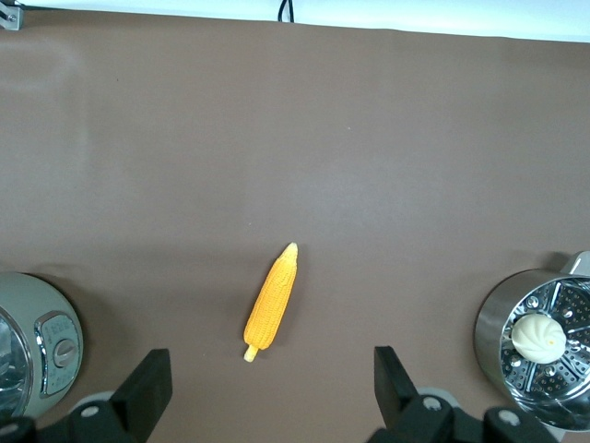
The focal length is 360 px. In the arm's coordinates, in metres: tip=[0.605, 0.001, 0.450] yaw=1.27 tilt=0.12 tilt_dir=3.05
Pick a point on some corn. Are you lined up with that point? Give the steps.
Corn: at (263, 323)
Going straight down, the gripper lands at: (294, 258)
Gap right in the image ≈ -0.053 m
Gap up in the image ≈ -0.103 m
Image right, in the arm's axes = (cos(yaw), sin(yaw)) = (cos(1.27), sin(1.27)) = (0.296, 0.955)
Image up, in the arm's axes = (-sin(yaw), cos(yaw)) = (-0.955, 0.296)
Move = gap right × image right + gap up × image up = -0.053 × (0.296, 0.955) + (-0.103) × (-0.955, 0.296) = (0.083, -0.081) m
Goal = tip + move = (0.605, 0.001) + (0.083, -0.081) = (0.688, -0.080) m
Distance to move = √(0.083² + (-0.081)²) = 0.116 m
Lined up (within 0.02 m)? 0.116 ≥ 0.02, so no
